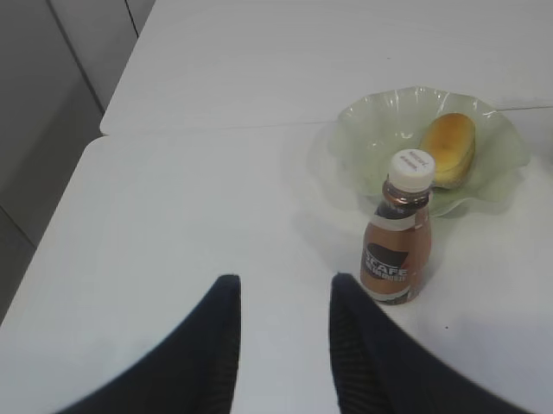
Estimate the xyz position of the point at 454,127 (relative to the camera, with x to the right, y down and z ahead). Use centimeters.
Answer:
(20.4, -7.6, 49.2)

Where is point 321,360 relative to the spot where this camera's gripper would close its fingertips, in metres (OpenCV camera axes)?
(0.038, 0.120, 0.266)

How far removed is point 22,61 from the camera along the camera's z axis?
101.3 centimetres

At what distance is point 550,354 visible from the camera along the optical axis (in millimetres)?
371

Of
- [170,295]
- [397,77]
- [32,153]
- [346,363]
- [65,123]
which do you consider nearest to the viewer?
[346,363]

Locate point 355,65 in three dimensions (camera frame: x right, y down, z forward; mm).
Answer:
(132, -216, 717)

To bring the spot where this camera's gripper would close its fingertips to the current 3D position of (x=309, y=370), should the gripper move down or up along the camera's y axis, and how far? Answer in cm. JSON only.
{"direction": "down", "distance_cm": 12.7}

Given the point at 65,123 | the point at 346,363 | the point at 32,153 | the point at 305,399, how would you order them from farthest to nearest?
the point at 65,123
the point at 32,153
the point at 305,399
the point at 346,363

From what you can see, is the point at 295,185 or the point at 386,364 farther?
the point at 295,185

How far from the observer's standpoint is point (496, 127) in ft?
1.68

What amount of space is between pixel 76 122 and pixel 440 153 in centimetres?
107.8

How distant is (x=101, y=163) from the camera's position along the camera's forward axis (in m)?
0.60

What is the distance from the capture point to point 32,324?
43.7 cm

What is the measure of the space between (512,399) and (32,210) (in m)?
1.16

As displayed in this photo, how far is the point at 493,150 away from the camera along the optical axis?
500mm

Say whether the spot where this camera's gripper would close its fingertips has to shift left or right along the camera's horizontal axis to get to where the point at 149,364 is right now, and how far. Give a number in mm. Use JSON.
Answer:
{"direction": "left", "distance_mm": 25}

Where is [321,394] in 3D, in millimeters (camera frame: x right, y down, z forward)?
(38, 173, 367)

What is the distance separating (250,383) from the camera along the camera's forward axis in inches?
14.89

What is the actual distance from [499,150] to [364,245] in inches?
8.95

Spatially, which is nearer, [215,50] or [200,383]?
[200,383]

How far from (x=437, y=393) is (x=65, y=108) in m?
1.29

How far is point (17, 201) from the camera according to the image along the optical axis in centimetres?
108.8

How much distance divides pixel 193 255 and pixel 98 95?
3.201ft

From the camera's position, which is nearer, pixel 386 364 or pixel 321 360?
pixel 386 364

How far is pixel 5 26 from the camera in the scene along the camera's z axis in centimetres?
95.2

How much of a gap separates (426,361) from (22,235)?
1.26 m

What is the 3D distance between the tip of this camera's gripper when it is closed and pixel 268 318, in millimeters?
312
